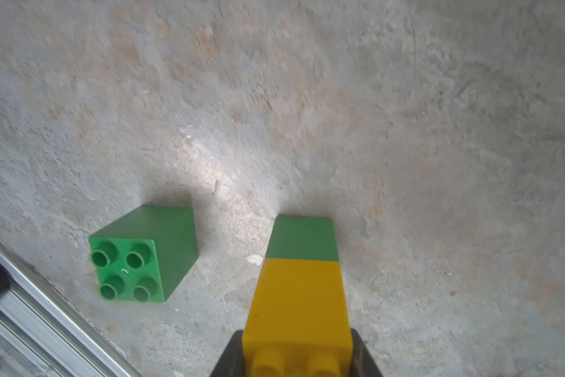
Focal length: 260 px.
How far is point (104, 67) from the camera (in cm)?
12.6
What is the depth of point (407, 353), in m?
0.163
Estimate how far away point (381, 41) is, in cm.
11.4
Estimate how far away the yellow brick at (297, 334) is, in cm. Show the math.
True size ≈ 3.2 cm
Endpoints: (243, 334), (350, 334)
Size in the image = 350 − 243 = 107 px
Depth = focal length × true size / size in the image = 260 × 3.2 / 107 = 7.8 cm
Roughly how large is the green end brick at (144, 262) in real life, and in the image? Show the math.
True size ≈ 4.6 cm
Endpoints: (139, 206), (148, 301)
Size in the image = √((148 − 139)² + (301 − 206)²) = 95 px
